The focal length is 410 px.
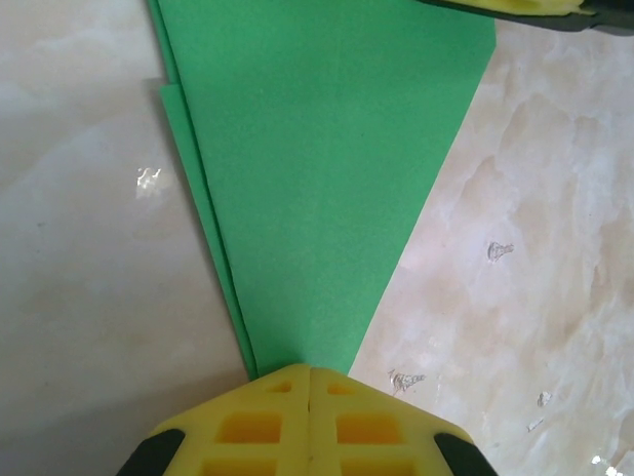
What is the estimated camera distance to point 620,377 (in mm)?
195

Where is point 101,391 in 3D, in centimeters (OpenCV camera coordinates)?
(-3.9, 2.8, 7.1)

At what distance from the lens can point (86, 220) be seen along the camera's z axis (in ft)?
0.221

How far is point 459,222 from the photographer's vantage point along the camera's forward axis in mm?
120

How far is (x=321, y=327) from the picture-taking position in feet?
0.313

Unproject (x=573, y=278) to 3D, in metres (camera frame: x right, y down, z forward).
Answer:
(0.102, 0.016, 0.161)

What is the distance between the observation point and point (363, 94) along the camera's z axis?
3.79 inches

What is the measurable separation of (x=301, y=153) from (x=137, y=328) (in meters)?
0.048

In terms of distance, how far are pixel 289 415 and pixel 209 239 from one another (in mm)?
36

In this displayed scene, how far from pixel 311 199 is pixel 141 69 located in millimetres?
42

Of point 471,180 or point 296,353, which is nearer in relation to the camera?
point 296,353

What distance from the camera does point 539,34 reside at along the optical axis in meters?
0.134

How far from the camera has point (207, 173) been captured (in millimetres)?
77

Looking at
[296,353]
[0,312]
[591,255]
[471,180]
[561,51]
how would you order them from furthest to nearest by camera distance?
[591,255] > [561,51] > [471,180] > [296,353] > [0,312]

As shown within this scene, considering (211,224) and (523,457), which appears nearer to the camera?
(211,224)

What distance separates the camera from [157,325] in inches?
2.96

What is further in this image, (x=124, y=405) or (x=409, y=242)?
(x=409, y=242)

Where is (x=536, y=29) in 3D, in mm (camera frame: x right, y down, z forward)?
(72, -68, 133)

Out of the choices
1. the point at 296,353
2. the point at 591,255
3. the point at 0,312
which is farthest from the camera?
the point at 591,255

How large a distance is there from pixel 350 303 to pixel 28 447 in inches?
2.71

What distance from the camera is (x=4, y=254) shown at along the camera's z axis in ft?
0.202

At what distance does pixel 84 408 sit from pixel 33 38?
0.062 m

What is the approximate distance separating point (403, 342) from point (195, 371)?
5.8 cm
